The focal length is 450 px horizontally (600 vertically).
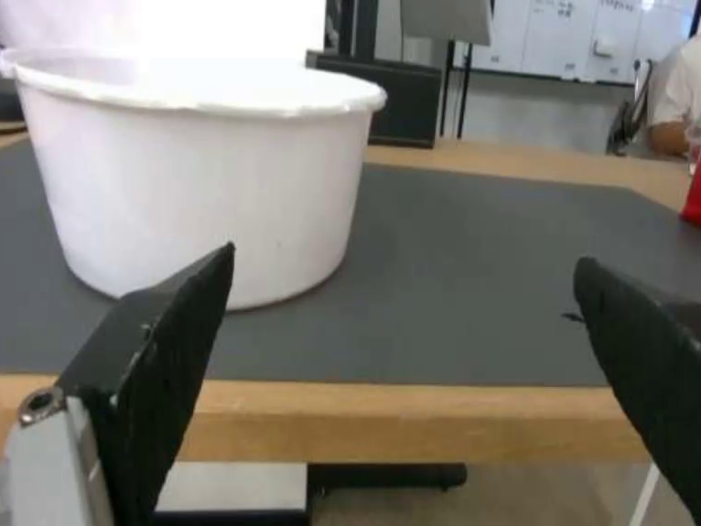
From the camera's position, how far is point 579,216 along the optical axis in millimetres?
482

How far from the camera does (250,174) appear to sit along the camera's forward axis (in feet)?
0.755

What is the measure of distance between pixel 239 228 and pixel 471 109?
10.027 feet

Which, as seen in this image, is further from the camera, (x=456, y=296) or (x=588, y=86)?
(x=588, y=86)

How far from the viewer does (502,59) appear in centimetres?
282.3

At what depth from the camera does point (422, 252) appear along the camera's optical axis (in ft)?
1.209

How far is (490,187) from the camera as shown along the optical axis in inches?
21.64

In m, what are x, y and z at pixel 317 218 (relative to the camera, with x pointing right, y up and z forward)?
(-0.019, 0.020, 0.266)

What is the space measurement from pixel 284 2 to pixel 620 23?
293.9 centimetres

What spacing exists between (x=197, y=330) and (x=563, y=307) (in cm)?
27.1

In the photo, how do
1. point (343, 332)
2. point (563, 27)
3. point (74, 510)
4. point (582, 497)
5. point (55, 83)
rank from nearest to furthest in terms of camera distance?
point (74, 510) → point (55, 83) → point (343, 332) → point (582, 497) → point (563, 27)

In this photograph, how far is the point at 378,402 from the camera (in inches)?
8.69

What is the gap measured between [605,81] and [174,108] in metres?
3.385

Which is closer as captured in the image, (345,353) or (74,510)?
(74,510)

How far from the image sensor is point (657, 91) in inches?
75.15

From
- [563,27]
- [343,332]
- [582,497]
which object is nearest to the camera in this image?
[343,332]

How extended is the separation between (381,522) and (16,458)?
1.265 meters

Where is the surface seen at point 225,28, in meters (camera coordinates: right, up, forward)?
(-0.215, 0.305, 0.781)

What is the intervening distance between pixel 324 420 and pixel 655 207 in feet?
1.810

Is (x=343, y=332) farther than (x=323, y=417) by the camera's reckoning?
Yes

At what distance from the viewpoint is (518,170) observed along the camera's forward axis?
2.129 feet

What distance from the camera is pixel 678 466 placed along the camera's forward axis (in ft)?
0.276

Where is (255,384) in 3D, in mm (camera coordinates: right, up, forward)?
(-47, -46, 225)
